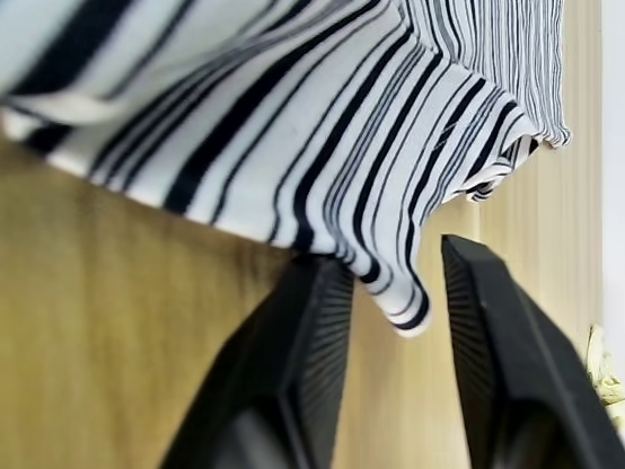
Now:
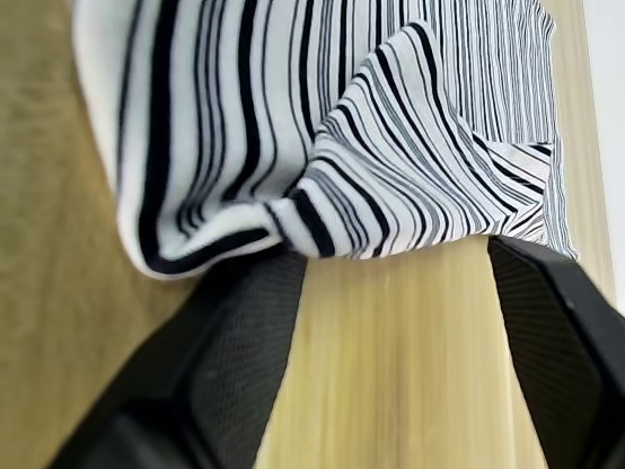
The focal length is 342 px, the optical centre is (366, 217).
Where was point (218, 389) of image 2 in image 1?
on the gripper
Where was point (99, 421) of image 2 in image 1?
on the gripper
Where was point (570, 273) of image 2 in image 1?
on the gripper
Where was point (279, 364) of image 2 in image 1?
on the gripper
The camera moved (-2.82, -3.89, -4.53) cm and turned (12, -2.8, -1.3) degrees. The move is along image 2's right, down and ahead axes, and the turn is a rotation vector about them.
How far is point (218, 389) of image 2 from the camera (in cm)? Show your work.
Same point in image 1: it moves with the camera, so can't triangulate
Depth by eye ≈ 6.0 cm
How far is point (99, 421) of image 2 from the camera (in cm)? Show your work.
Same point in image 1: it moves with the camera, so can't triangulate
Depth by eye ≈ 4.7 cm
